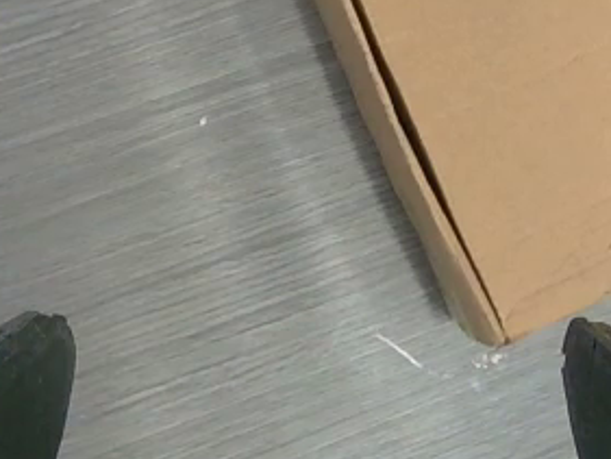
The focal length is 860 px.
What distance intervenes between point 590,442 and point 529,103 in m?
0.180

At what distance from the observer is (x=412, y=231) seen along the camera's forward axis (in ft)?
1.170

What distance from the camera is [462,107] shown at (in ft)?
0.951

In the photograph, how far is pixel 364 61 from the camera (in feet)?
0.970

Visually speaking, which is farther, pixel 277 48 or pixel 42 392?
pixel 277 48

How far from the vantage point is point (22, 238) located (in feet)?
1.131

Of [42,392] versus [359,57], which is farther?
[359,57]

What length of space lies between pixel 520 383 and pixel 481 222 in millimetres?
102

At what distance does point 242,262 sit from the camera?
35.2 cm

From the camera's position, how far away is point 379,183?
35.4 centimetres

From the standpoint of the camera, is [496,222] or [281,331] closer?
[496,222]

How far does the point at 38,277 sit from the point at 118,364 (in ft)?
0.156

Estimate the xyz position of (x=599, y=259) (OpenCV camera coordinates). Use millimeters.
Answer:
(104, 11, 299)

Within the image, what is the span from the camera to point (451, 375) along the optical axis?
0.361 m

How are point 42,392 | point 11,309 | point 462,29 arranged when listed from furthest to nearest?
1. point 11,309
2. point 462,29
3. point 42,392

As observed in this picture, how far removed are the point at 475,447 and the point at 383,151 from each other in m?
0.134

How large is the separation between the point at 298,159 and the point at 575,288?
12.2 centimetres

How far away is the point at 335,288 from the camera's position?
355 mm

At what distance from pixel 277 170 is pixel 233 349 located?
0.075 metres

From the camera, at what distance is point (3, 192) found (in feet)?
1.126

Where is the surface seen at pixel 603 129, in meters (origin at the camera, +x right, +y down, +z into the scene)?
(0.105, -0.035, 0.296)

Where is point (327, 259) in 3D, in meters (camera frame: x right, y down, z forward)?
(0.009, 0.012, 0.355)

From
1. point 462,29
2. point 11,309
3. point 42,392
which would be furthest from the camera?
point 11,309
